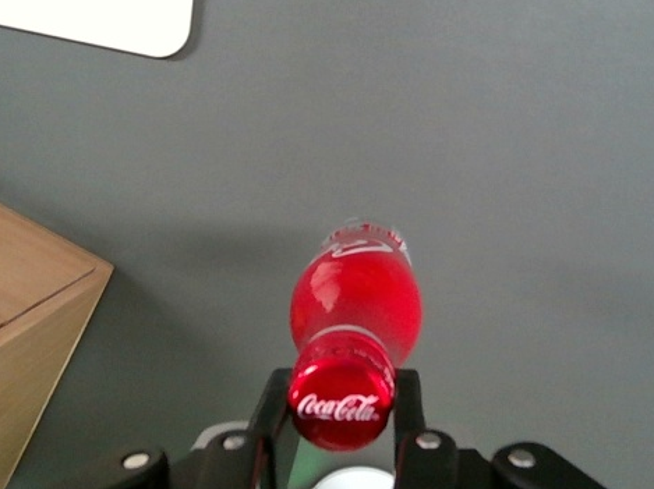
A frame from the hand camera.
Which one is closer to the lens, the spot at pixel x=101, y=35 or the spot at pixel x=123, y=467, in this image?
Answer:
the spot at pixel x=123, y=467
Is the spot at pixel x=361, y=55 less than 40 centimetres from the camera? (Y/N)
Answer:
N
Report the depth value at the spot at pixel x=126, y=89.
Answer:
roughly 58.0 centimetres
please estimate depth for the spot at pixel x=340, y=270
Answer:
roughly 18.5 centimetres
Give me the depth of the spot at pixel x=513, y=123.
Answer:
roughly 54.7 centimetres
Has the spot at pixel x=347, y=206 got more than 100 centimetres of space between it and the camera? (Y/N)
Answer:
N
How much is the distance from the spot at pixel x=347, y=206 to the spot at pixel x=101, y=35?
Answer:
roughly 31.3 centimetres
